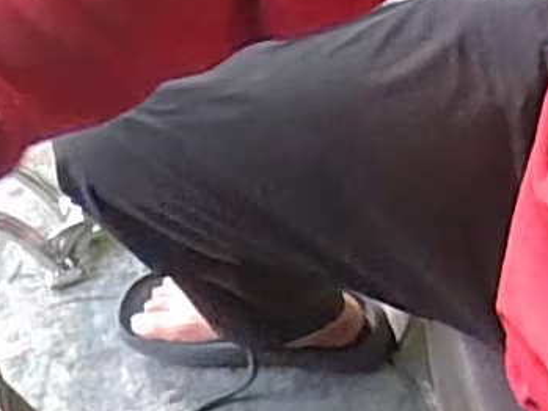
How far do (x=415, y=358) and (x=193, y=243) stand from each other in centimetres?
47.5

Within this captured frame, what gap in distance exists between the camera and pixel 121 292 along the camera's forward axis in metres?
1.028

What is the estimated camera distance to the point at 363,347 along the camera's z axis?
0.948m

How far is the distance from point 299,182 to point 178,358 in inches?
19.77

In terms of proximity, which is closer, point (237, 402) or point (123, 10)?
point (123, 10)

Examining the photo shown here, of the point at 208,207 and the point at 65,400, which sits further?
the point at 65,400

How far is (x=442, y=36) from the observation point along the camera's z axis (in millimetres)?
516

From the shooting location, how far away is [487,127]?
19.98 inches

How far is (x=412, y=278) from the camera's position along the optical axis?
1.773ft

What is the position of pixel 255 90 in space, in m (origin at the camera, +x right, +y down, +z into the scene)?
(-0.011, -0.065, 0.500)

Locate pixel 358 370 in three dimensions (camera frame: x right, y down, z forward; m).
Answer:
(0.095, 0.185, 0.960)

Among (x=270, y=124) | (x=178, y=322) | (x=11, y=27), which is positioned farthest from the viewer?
(x=178, y=322)

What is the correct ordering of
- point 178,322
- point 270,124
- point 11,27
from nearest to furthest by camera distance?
point 11,27, point 270,124, point 178,322

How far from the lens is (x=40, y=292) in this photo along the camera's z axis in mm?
1018

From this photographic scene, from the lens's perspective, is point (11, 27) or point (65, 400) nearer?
point (11, 27)

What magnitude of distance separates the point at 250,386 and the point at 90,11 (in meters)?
0.704

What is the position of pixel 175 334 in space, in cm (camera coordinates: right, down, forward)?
(-10.6, 13.9, 93.0)

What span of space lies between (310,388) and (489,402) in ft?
1.353

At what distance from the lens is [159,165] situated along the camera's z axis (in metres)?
0.503

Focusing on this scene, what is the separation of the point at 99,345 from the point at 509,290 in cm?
62.4

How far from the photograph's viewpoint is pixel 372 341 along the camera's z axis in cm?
94.8

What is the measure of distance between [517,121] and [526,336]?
0.126 metres

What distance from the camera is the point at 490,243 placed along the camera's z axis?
53.3 centimetres
